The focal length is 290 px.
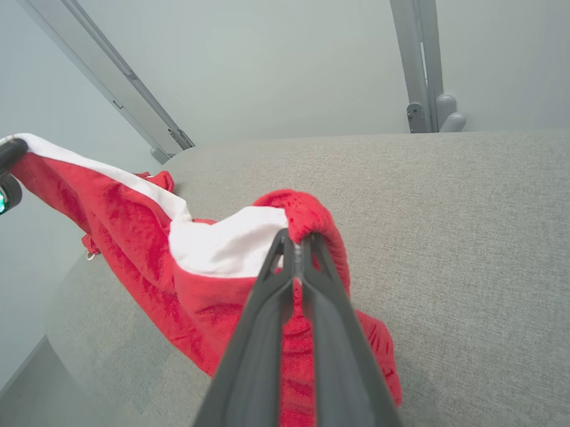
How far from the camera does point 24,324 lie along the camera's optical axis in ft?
2.777

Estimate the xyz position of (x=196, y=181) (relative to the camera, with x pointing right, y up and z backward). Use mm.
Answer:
(-164, 60, -540)

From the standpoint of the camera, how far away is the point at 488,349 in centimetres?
20.3

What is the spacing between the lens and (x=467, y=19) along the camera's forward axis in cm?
45.5

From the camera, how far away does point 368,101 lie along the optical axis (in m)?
0.658

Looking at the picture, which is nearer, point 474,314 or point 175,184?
point 474,314

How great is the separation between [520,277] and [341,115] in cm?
58.2

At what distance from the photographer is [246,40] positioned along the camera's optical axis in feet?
2.253

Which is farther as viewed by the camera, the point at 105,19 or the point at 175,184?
the point at 105,19

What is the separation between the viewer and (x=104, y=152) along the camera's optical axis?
39.54 inches

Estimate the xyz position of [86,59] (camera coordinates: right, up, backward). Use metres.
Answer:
(-0.640, 0.497, -0.917)

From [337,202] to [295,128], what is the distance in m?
0.531

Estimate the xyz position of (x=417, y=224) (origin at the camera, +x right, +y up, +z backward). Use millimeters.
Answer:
(132, -11, -288)

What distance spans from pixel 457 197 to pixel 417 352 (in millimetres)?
158

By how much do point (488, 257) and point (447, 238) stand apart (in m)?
0.035

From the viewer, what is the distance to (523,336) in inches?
7.83

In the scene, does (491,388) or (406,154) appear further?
(406,154)

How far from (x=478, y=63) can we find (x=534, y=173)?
332mm

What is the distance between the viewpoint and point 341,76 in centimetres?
64.3

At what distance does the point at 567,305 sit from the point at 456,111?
0.488 meters

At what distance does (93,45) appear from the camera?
0.904m

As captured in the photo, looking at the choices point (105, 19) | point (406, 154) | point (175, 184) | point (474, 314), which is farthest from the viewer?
point (105, 19)

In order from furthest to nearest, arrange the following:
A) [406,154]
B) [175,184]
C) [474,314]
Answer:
1. [175,184]
2. [406,154]
3. [474,314]
